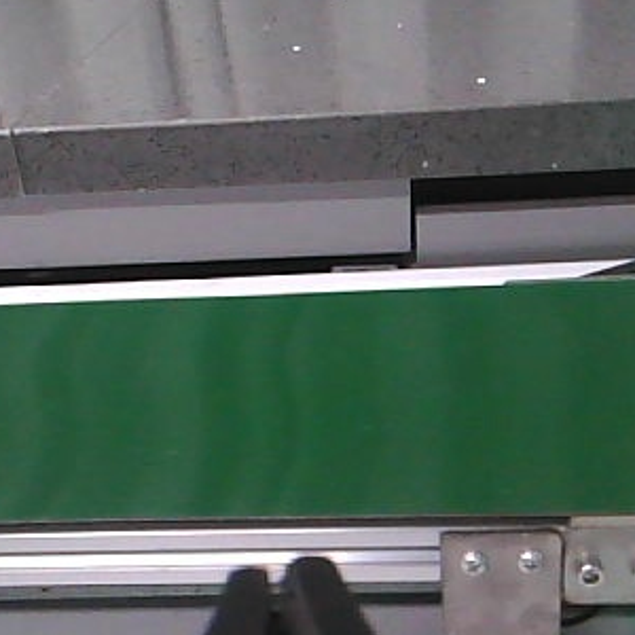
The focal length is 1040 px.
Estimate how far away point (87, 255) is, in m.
0.632
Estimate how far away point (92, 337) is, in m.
0.414
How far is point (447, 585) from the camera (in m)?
0.304
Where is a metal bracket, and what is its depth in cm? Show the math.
Location: (502, 576)
Endpoints: (445, 621), (559, 621)
Apparent size = 559 − 445 = 114 px
Actual size ≈ 3.3 cm
Depth = focal length × actual size / apparent size = 1040 × 3.3 / 114 = 30.1 cm
